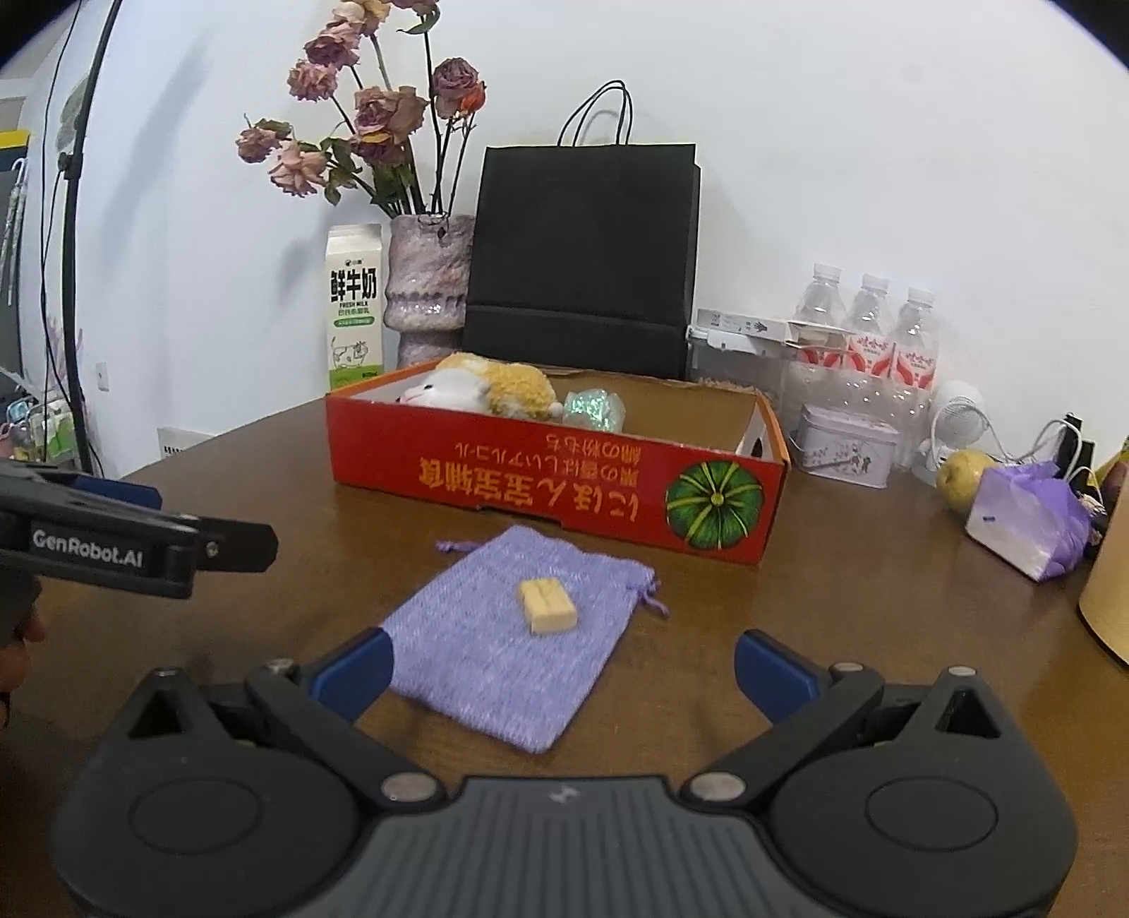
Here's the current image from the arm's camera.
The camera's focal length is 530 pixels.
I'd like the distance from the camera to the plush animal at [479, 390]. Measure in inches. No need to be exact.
About 14 inches.

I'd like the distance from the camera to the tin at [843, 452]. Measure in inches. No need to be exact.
About 19 inches.

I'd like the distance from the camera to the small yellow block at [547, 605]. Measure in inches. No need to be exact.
About 10 inches.

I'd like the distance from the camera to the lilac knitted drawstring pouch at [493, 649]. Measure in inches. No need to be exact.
About 9 inches.

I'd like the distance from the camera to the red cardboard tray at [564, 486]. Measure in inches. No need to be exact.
About 13 inches.

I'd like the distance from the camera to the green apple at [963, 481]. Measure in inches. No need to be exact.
About 16 inches.

